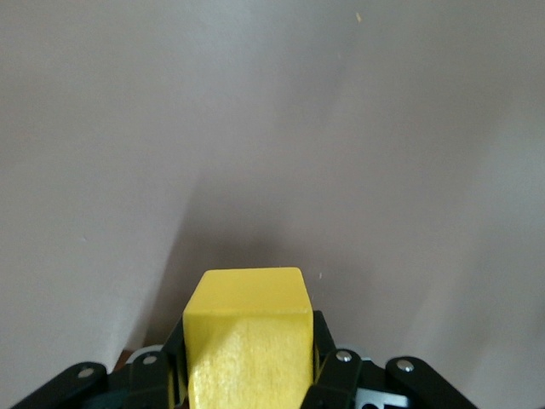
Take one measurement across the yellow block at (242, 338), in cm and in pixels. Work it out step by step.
Physical size ≈ 4.7 cm
Opposite edges: (185, 338), (312, 338)
Size in the image = 312 - 185 = 127 px
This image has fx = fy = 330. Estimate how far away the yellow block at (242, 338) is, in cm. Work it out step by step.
Depth = focal length · physical size / size in the image = 330 · 4.7 / 127 = 12.2 cm
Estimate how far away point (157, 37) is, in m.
0.34
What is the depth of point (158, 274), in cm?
40.1
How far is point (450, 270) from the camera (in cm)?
46.3
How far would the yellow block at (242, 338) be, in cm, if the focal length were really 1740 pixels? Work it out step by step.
Depth = focal length · physical size / size in the image = 1740 · 4.7 / 127 = 64.4 cm
